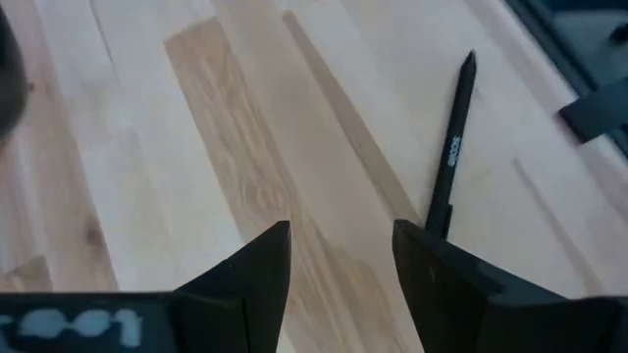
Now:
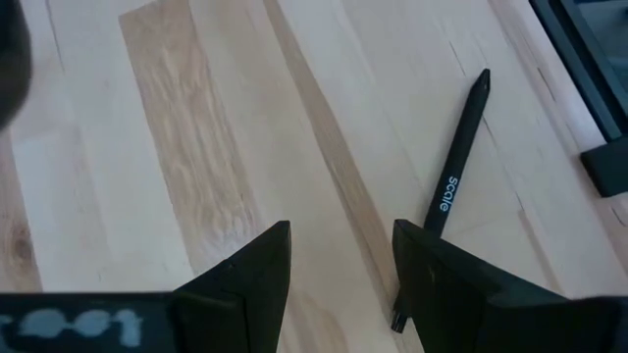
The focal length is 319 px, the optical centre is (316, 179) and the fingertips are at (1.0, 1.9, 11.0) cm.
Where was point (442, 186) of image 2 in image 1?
[447, 146]
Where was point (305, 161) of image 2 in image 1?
[330, 138]
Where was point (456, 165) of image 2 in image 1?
[457, 127]
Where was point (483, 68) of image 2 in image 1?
[470, 48]
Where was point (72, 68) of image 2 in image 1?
[124, 84]
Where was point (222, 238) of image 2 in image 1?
[265, 209]
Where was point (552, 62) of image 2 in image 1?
[526, 42]
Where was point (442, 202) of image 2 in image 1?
[449, 158]
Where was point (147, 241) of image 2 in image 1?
[201, 219]
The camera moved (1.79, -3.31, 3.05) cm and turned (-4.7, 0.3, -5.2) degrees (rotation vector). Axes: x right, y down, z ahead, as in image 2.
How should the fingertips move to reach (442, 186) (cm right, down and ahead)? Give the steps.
Same point in image 1: (447, 146)
Lens distortion: small
Corrected for the turn = (447, 146) rotated by (4.7, -0.3, 5.2) degrees = (450, 132)
Shift in y = 132 - 186 = -54 px
Pixels from centre = 132 - 179 = -47 px
Depth = (focal length * move down - pixels from centre * move ahead) / shift = (319 * (-3.31) - (-47) * 3.05) / (-54) = (-1055.89 - (-143.35)) / (-54) = -912.54 / (-54) = 16.9 cm
Right of the camera = (x - centre x) * depth / focal length = (442 - 316) * 16.9 / 319 = 6.7 cm
Down from the camera = (y - centre y) * depth / focal length = (186 - 179) * 16.9 / 319 = 0.4 cm
Offset = (right, down, depth) - fingertips = (6.7, 0.4, 16.9) - (1.0, 1.9, 11.0) = (5.7, -1.5, 5.9) cm
Between the fingers? no
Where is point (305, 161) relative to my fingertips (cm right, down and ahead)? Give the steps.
Same point in image 1: (330, 138)
Lens distortion: small
Corrected for the turn = (330, 138) rotated by (4.7, -0.3, 5.2) degrees = (333, 112)
Shift in y = 112 - 161 = -49 px
Pixels from centre = 112 - 179 = -67 px
Depth = (focal length * move down - pixels from centre * move ahead) / shift = (319 * (-3.31) - (-67) * 3.05) / (-49) = (-1055.89 - (-204.35)) / (-49) = -851.54 / (-49) = 17.4 cm
Right of the camera = (x - centre x) * depth / focal length = (305 - 316) * 17.4 / 319 = -0.6 cm
Down from the camera = (y - centre y) * depth / focal length = (161 - 179) * 17.4 / 319 = -1.0 cm
Offset = (right, down, depth) - fingertips = (-0.6, -1.0, 17.4) - (1.0, 1.9, 11.0) = (-1.6, -2.9, 6.4) cm
Between the fingers? no
